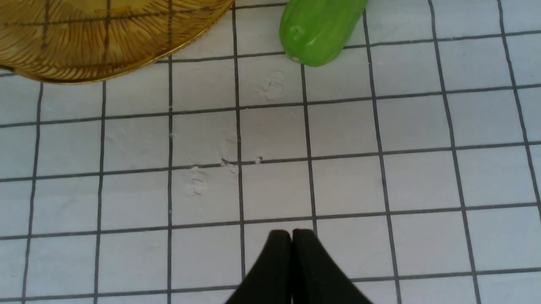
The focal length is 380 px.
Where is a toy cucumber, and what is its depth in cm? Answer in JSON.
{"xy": [318, 22], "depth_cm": 24.0}
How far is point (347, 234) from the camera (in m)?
0.253
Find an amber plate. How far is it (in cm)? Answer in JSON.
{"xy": [76, 41], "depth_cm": 29.0}
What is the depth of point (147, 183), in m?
0.266
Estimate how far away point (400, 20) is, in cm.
28.2
